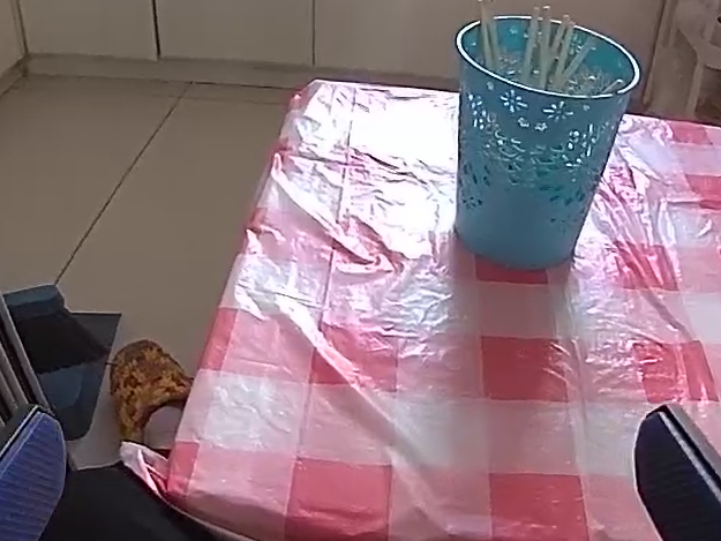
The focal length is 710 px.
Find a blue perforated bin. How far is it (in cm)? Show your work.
Position in the image: (533, 152)
Edges: (459, 144), (609, 152)
Size in the image = sqrt((609 - 459)^2 + (152 - 144)^2) = 150 px
Actual size: about 10.5 cm
Distance from the camera = focal length * actual size / size in the image = 710 * 10.5 / 150 = 49.7 cm
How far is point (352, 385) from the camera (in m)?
0.429
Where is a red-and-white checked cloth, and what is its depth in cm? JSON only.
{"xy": [418, 418], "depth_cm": 41.0}
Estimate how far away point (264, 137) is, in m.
1.468
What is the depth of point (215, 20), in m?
1.524
